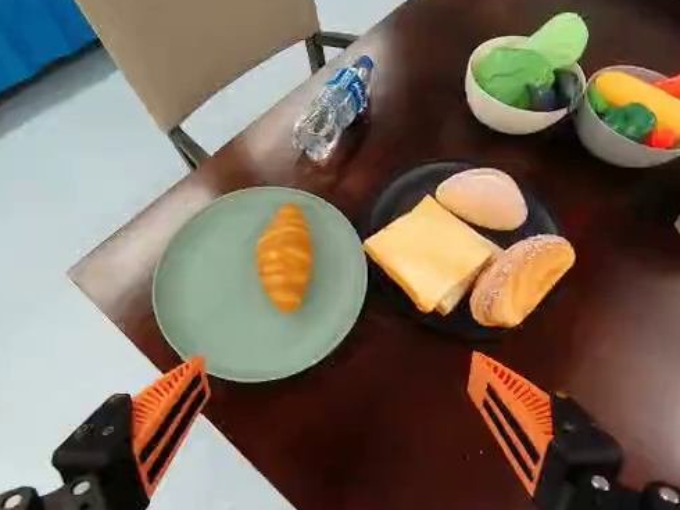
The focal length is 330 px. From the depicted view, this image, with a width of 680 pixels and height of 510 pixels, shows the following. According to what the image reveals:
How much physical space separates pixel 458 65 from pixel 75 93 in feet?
6.073

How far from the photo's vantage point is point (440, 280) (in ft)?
1.229

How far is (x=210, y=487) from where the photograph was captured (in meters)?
0.892

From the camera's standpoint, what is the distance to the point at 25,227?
51.23 inches

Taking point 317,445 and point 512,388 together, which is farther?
point 317,445

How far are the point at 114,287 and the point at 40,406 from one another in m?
0.990

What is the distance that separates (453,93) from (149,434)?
24.67 inches

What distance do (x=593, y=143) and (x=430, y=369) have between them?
0.402 m

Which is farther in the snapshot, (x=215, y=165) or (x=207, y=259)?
(x=215, y=165)

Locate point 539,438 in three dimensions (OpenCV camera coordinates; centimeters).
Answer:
(7.2, 6.6, 11.4)

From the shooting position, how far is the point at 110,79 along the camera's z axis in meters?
1.668

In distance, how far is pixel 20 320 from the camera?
112.7cm

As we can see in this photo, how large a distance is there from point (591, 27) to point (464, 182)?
1.764 feet

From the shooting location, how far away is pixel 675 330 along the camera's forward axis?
1.268 ft

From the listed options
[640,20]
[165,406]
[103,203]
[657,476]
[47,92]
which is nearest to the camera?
[165,406]

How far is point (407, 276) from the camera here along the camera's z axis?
0.378m

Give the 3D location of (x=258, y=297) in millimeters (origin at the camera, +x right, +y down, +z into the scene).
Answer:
(-100, 52, 401)

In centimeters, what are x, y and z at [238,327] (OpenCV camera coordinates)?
(-12.0, 8.6, 38.1)

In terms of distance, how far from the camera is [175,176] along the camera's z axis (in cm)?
139.0

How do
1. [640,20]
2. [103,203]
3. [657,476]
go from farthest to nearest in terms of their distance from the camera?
[103,203] > [640,20] > [657,476]

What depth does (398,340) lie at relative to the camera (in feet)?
1.249

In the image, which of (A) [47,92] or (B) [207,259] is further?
(A) [47,92]

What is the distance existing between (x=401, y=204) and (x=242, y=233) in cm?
21.7
